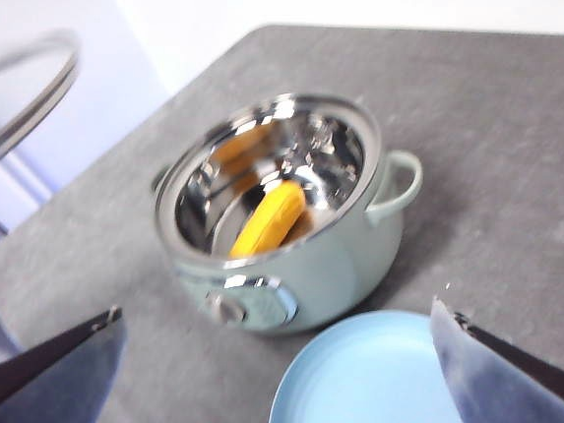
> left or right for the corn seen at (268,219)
left
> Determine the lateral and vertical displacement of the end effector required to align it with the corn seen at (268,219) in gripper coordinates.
left 0.014m, down 0.083m
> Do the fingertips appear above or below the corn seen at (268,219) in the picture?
below
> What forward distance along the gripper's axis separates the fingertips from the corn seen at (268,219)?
approximately 0.325m
